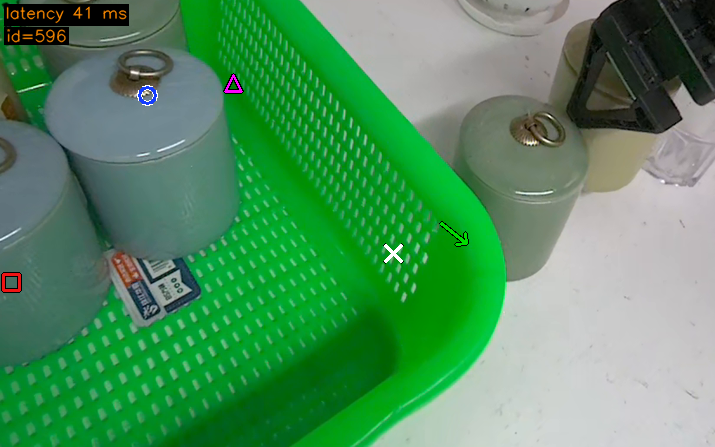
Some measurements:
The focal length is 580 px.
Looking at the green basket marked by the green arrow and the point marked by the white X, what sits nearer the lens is the green basket marked by the green arrow.
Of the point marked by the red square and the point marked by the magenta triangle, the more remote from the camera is the point marked by the magenta triangle.
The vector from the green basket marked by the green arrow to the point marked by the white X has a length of 0.072 m.
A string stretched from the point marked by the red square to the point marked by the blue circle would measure 0.096 m.
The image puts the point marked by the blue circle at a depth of 0.324 m.
